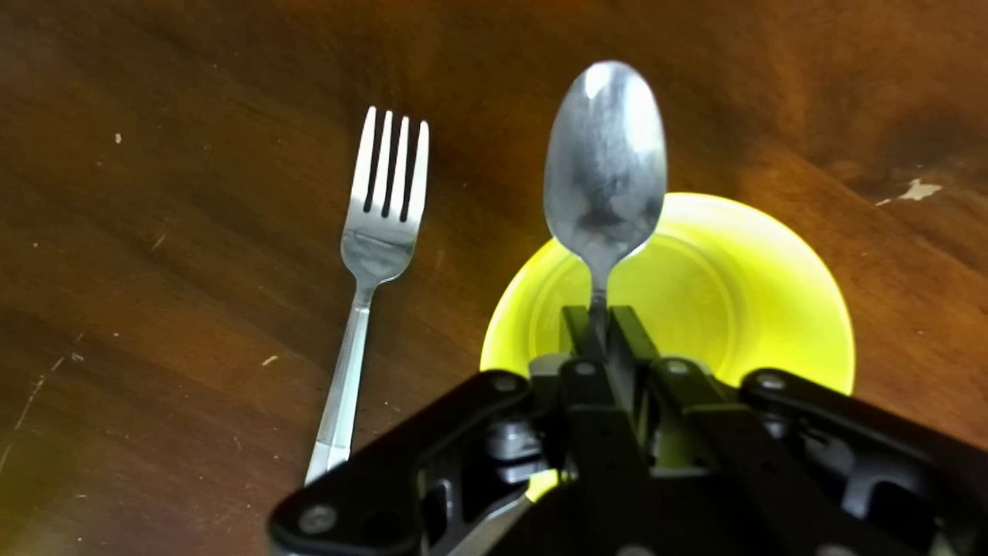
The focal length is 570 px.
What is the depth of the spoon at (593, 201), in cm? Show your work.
Actual size: about 3.2 cm
Endpoints: (543, 195), (660, 210)
Size in pixels = sqrt((660 - 543)^2 + (210 - 195)^2) = 118 px
Depth = focal length * actual size / size in pixels = 570 * 3.2 / 118 = 15.5 cm
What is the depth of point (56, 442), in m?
0.235
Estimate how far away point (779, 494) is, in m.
0.081
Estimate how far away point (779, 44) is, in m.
0.206
